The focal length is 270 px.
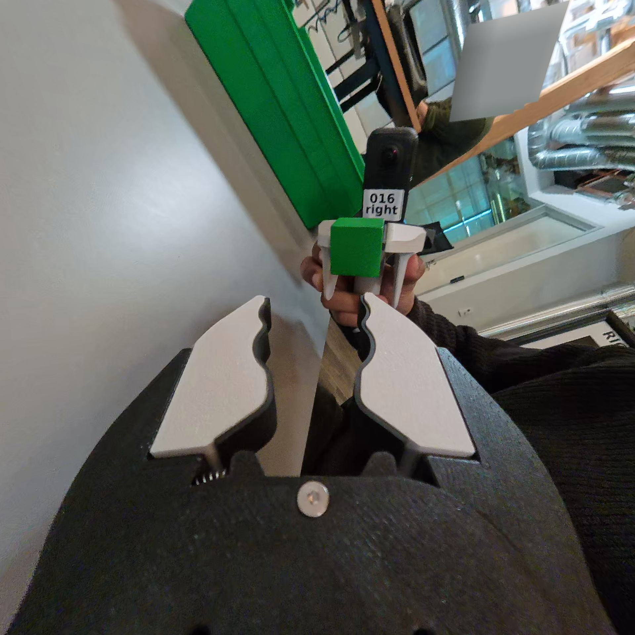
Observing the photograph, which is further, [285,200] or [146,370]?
[285,200]

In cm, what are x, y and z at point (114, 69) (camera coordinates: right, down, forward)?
(-13.6, -16.6, 17.8)

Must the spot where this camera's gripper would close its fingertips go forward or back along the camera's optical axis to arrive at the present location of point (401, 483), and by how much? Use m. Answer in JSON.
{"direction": "back", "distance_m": 0.092}

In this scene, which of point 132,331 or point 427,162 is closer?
point 132,331

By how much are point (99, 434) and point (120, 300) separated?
0.060 m

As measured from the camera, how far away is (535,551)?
0.046 m

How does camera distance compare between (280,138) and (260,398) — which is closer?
(260,398)

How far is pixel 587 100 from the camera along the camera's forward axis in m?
2.185

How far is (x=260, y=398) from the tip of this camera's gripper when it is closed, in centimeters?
7.9

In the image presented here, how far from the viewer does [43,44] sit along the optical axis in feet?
0.460

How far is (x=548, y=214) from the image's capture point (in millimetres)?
3242

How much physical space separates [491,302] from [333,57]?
16.901 feet

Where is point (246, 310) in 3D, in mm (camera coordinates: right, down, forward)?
(-30, -3, 112)

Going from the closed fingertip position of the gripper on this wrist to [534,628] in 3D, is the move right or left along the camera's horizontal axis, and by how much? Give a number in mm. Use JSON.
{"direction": "right", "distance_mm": 31}

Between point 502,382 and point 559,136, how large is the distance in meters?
3.996

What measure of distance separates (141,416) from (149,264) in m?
0.108

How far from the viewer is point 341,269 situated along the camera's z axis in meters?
0.138

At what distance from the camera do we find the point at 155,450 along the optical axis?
62 mm

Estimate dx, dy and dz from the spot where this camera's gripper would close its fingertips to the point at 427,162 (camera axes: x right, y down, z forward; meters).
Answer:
(0.747, -1.040, 1.657)

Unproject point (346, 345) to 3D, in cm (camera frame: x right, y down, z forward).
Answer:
(26.3, 25.7, 241.8)

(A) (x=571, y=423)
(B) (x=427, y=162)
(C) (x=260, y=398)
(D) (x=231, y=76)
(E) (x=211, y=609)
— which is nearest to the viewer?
(E) (x=211, y=609)

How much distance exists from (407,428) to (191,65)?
15.10 inches

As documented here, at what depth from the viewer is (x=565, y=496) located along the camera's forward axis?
0.216 meters

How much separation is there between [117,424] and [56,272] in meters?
0.085

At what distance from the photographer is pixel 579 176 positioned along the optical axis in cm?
309.1

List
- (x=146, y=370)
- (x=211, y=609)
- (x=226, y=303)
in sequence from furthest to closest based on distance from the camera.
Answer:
(x=226, y=303) → (x=146, y=370) → (x=211, y=609)

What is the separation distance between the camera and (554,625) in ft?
0.120
